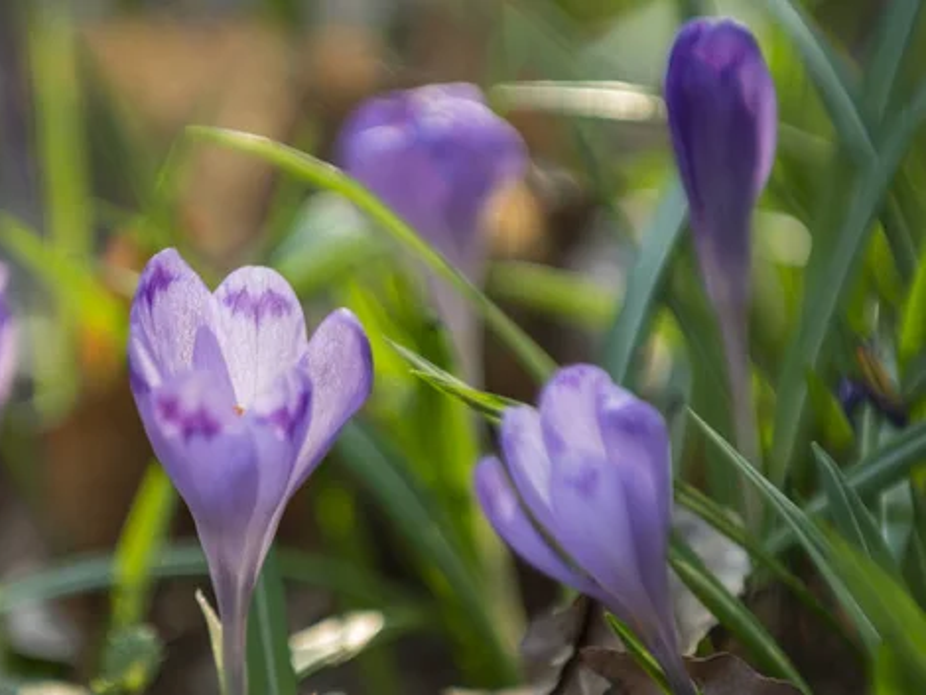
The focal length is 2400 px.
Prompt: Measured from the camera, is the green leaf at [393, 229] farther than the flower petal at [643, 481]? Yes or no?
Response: yes

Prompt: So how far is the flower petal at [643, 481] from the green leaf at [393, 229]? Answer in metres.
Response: I'd say 0.095 m.

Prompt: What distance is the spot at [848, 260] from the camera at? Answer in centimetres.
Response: The depth is 39.9 cm.

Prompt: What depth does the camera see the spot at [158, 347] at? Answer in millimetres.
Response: 332 mm.

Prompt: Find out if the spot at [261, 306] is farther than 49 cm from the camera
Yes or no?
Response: no

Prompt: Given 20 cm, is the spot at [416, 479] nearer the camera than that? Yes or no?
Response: no

